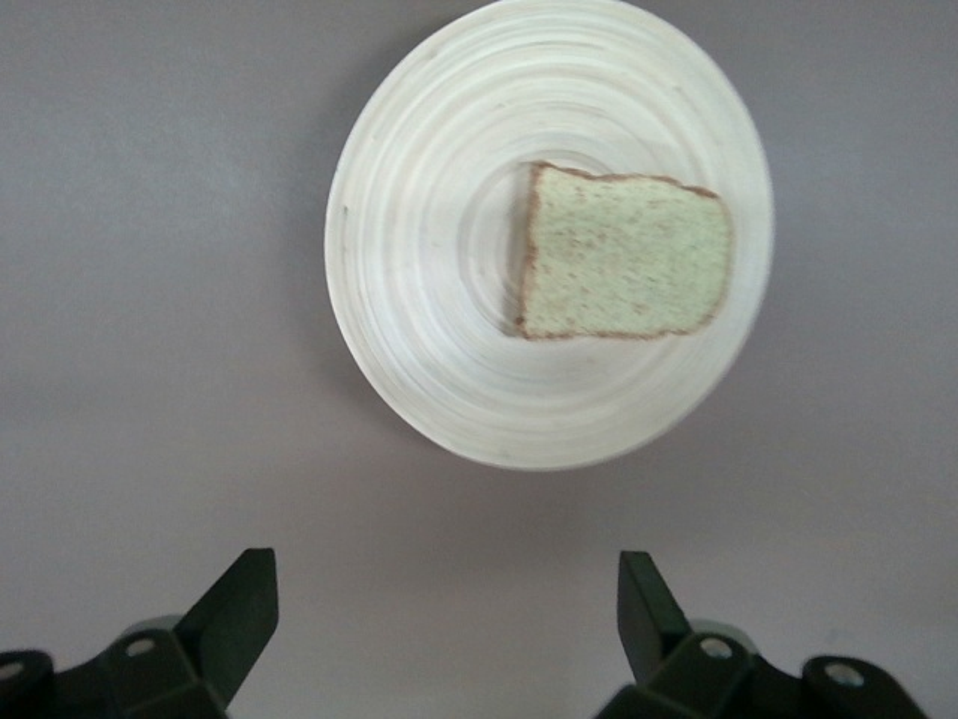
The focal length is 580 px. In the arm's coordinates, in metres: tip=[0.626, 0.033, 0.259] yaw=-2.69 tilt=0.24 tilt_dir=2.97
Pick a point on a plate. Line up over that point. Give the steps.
Plate: pixel (433, 300)
Where the gripper would land: (398, 382)
Gap right in the image ≈ 0.027 m
Gap up in the image ≈ 0.053 m
Image right, in the arm's axes = (cos(yaw), sin(yaw)) = (cos(-2.69), sin(-2.69)) = (-0.900, -0.436)
Image up, in the arm's axes = (-sin(yaw), cos(yaw)) = (0.436, -0.900)
Move = gap right · image right + gap up · image up = 0.027 · (-0.900, -0.436) + 0.053 · (0.436, -0.900) = (-0.001, -0.059) m
New position = tip + move = (0.626, 0.033) + (-0.001, -0.059) = (0.625, -0.026) m
Length of the move = √((-0.001)² + (-0.059)²) = 0.059 m
Lined up before the move (within 0.02 m)? 0.059 ≥ 0.02, so no
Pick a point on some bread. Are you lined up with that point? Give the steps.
Bread: pixel (626, 255)
Where the gripper would land: (398, 382)
Gap right in the image ≈ 0.157 m
Gap up in the image ≈ 0.079 m
Image right, in the arm's axes = (cos(yaw), sin(yaw)) = (cos(-2.69), sin(-2.69)) = (-0.900, -0.436)
Image up, in the arm's axes = (-sin(yaw), cos(yaw)) = (0.436, -0.900)
Move = gap right · image right + gap up · image up = 0.157 · (-0.900, -0.436) + 0.079 · (0.436, -0.900) = (-0.107, -0.140) m
New position = tip + move = (0.626, 0.033) + (-0.107, -0.140) = (0.519, -0.107) m
Length of the move = √((-0.107)² + (-0.140)²) = 0.176 m
Lined up (within 0.02 m)? 0.176 ≥ 0.02, so no
